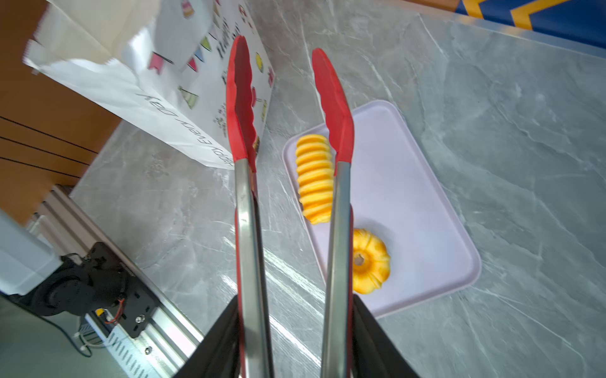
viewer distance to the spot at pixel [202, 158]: 389 mm
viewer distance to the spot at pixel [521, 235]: 307 mm
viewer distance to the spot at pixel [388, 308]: 315 mm
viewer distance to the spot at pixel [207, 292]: 379 mm
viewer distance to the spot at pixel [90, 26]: 237 mm
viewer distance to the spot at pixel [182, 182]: 447 mm
